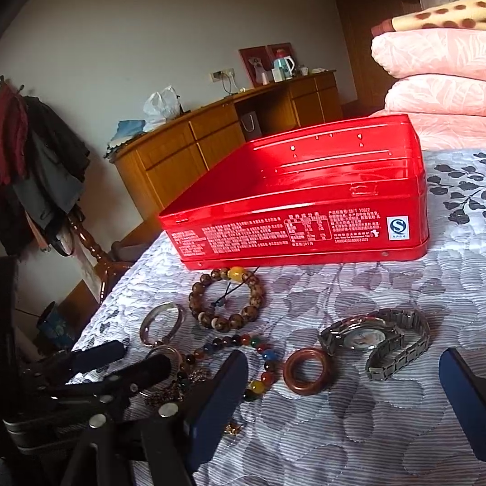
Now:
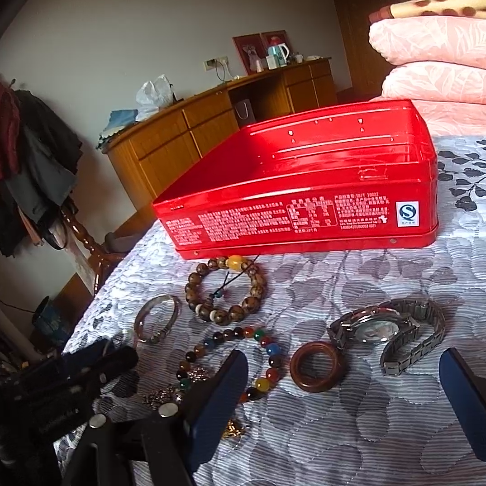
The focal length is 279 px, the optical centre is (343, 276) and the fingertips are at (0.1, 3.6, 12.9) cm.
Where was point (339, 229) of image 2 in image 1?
[333, 243]
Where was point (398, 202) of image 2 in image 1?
[389, 217]
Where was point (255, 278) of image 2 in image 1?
[255, 289]
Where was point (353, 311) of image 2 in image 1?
[343, 319]
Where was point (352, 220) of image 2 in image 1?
[346, 234]
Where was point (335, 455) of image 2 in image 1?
[322, 454]
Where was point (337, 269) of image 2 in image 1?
[332, 281]
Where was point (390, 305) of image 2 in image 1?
[378, 314]
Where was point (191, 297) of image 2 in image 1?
[194, 305]
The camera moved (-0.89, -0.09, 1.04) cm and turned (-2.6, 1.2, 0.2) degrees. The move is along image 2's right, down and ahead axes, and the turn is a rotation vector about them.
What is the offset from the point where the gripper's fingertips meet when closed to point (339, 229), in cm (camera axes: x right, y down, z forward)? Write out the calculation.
In image 1: (333, 243)
Lens distortion: small
Corrected for the turn = (333, 243) rotated by (2.6, -1.2, -0.2) degrees = (327, 230)
Disparity in x = 327 − 339 = -12 px
Pixels from centre = 327 − 343 = -16 px
Depth = (focal length × move right − pixels from centre × move ahead) ÷ disparity = (279 × (-0.89) − (-16) × 1.04) ÷ (-12) = (-248.31 − (-16.64)) ÷ (-12) = -231.67 ÷ (-12) = 19.3 cm
Right of the camera = (x − centre x) × depth ÷ focal length = (339 − 343) × 19.3 ÷ 279 = -0.3 cm
Down from the camera = (y − centre y) × depth ÷ focal length = (229 − 276) × 19.3 ÷ 279 = -3.3 cm
Offset = (right, down, depth) − fingertips = (-0.3, -3.3, 19.3) − (0.1, 3.6, 12.9) = (-0.4, -6.9, 6.4) cm
Between the fingers? no
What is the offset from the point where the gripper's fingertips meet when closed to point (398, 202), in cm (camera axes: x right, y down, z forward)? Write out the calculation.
In image 1: (389, 217)
Lens distortion: too large to triangulate
Depth ≈ 17.6 cm
Right of the camera ≈ 3.6 cm
Down from the camera ≈ -4.8 cm
Offset = (right, down, depth) − fingertips = (3.6, -4.8, 17.6) − (0.1, 3.6, 12.9) = (3.5, -8.4, 4.7) cm
Between the fingers? no
